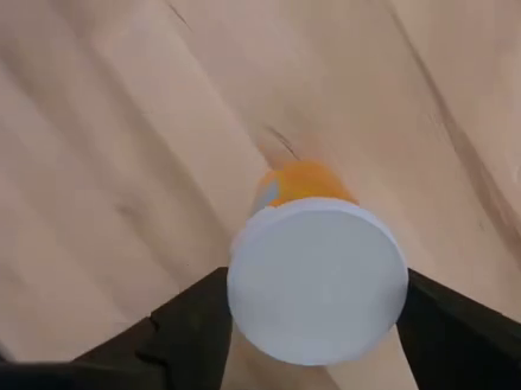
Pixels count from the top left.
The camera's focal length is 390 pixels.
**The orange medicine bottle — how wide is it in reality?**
About 4.3 cm.

